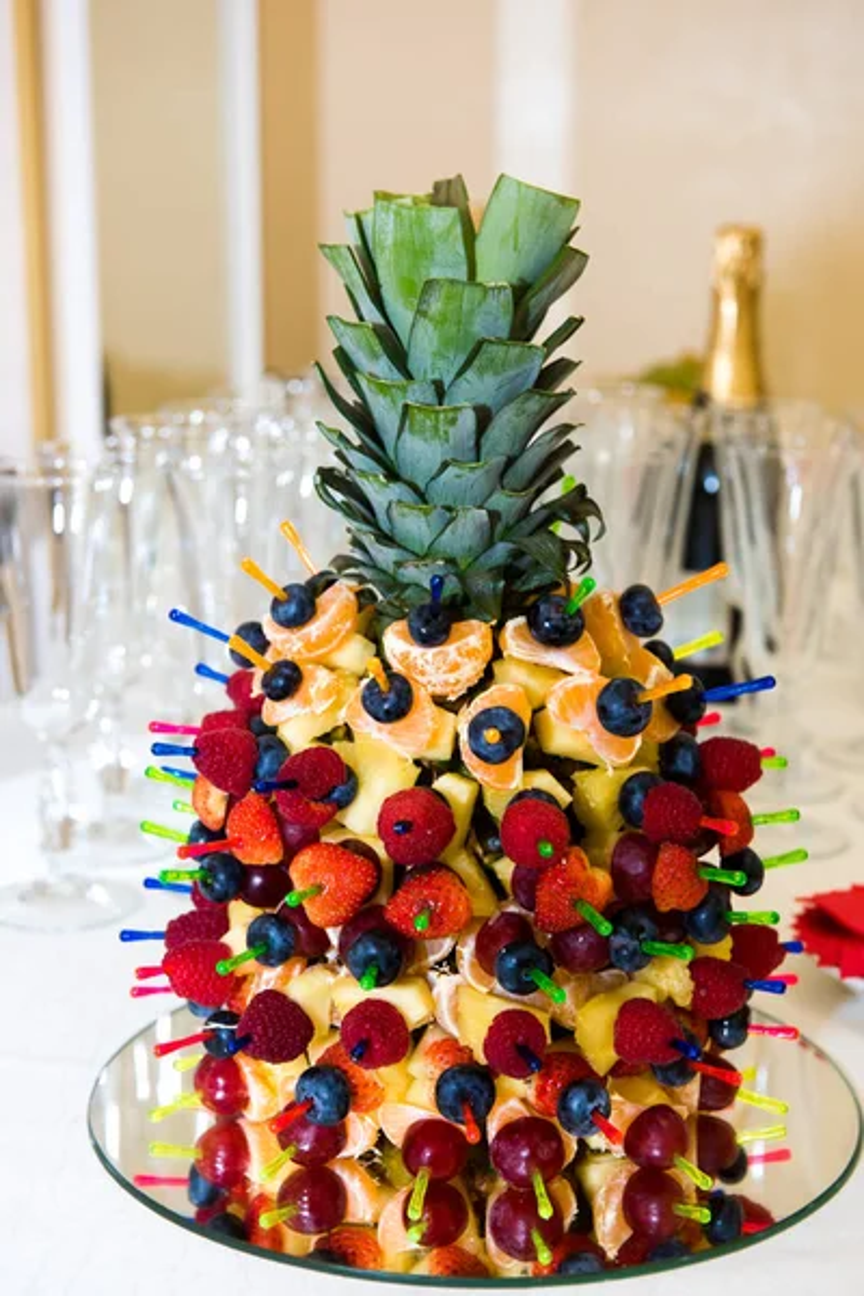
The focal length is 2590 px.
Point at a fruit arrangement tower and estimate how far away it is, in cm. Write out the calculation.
Pixel: (467, 826)
Edges: (441, 186), (476, 1275)
Size in pixels = √((476 − 441)² + (1275 − 186)²) = 1090 px
Physical size ≈ 31.9 cm
Distance from the camera = focal length × physical size ÷ size in pixels = 2590 × 31.9 ÷ 1090 = 75.8 cm
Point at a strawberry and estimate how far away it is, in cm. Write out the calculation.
Pixel: (430, 903)
Edges: (385, 916), (467, 893)
Size in pixels = √((467 − 385)² + (916 − 893)²) = 85 px
Physical size ≈ 2.4 cm
Distance from the camera = focal length × physical size ÷ size in pixels = 2590 × 2.4 ÷ 85 = 73.1 cm
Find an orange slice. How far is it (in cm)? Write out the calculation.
Pixel: (443, 657)
Edges: (387, 655), (491, 657)
Size in pixels = √((491 − 387)² + (657 − 655)²) = 104 px
Physical size ≈ 3.0 cm
Distance from the camera = focal length × physical size ÷ size in pixels = 2590 × 3.0 ÷ 104 = 74.7 cm
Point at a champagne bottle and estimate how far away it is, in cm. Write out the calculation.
Pixel: (718, 402)
Edges: (705, 679), (739, 225)
Size in pixels = √((739 − 705)² + (679 − 225)²) = 455 px
Physical size ≈ 31.5 cm
Distance from the camera = focal length × physical size ÷ size in pixels = 2590 × 31.5 ÷ 455 = 179.3 cm
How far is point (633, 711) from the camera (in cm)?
74.9
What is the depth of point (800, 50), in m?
2.505
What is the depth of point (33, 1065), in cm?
84.3
